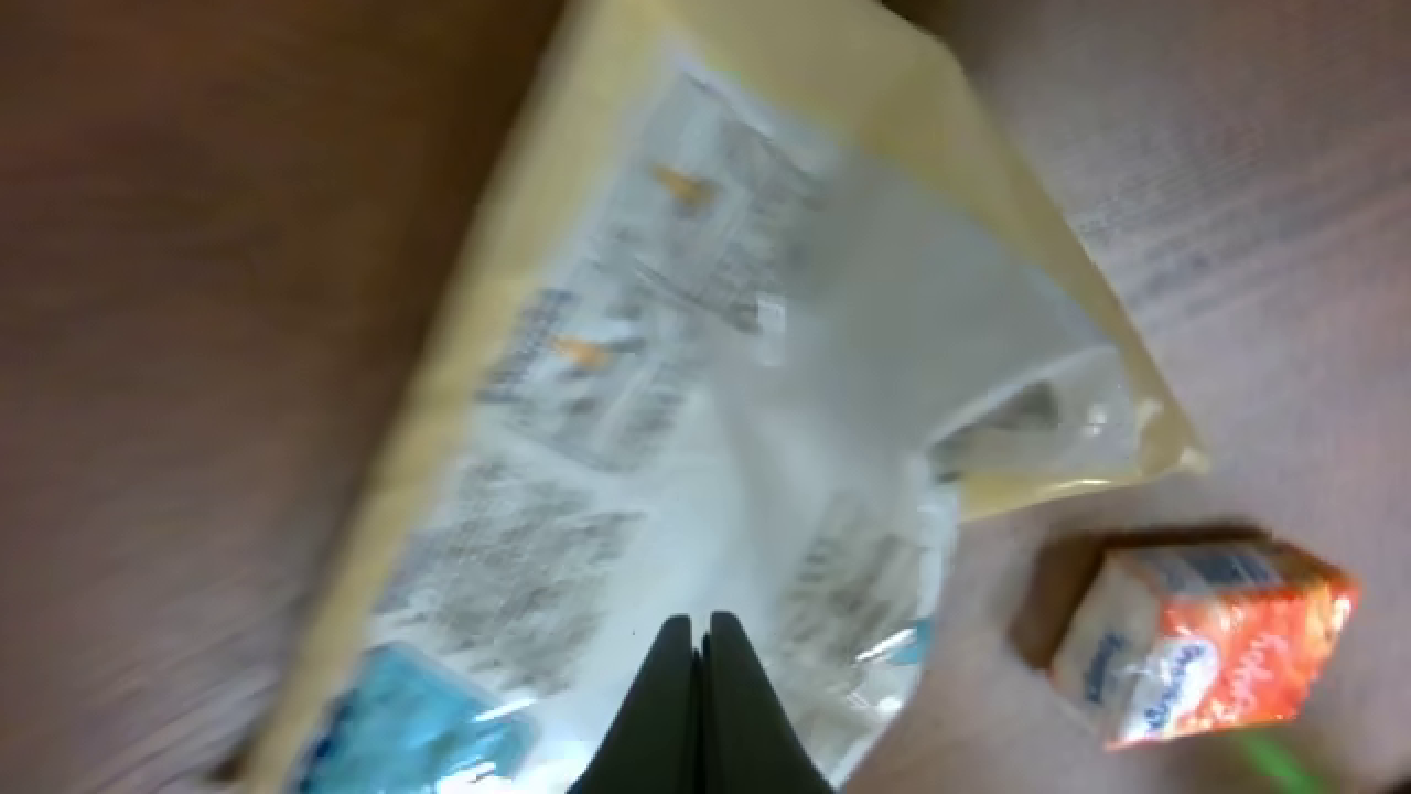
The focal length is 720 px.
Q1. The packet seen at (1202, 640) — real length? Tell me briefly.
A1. About 0.084 meters.

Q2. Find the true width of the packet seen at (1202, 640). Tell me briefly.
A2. Roughly 0.057 meters.

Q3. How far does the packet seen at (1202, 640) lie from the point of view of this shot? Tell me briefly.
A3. About 0.190 meters.

